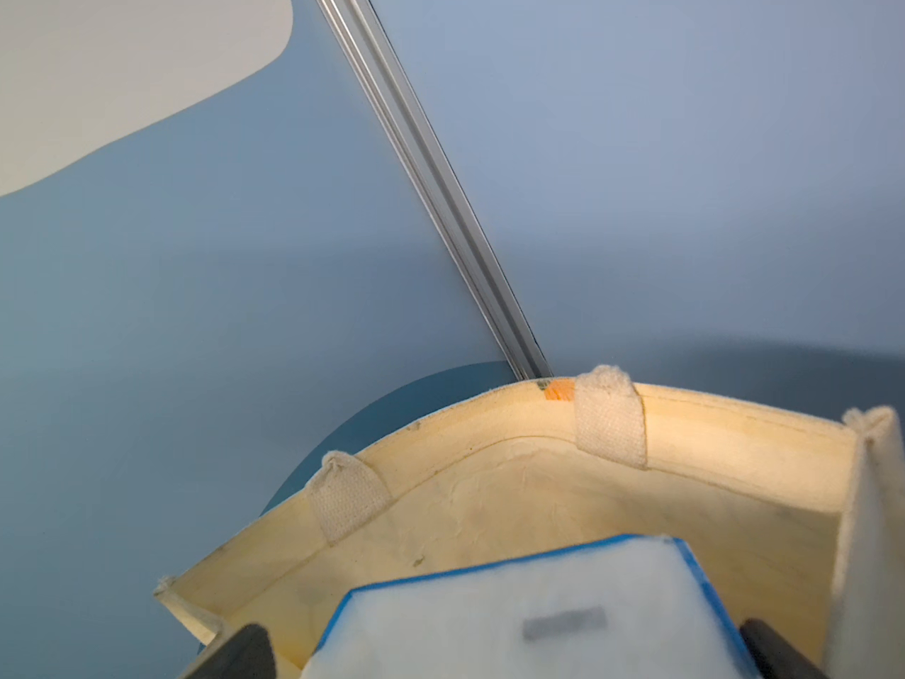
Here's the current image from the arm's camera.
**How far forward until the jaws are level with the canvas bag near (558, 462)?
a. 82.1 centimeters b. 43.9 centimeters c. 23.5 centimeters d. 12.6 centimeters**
d

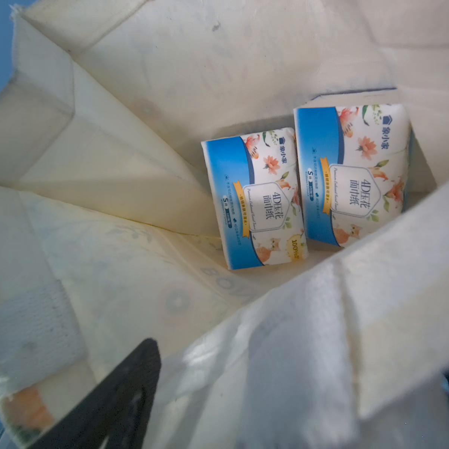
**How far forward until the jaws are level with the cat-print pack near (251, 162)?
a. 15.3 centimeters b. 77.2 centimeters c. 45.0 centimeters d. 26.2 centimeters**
a

